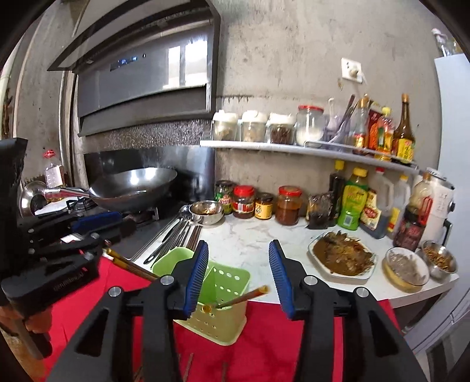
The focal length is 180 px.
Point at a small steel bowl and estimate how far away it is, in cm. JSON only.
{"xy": [208, 212], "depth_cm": 64.2}
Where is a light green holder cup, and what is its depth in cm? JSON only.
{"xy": [224, 283], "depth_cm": 29.0}
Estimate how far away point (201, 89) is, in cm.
56.8
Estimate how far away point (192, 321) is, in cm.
24.7
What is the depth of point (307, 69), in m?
0.493
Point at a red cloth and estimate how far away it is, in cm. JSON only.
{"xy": [265, 353], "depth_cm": 22.8}
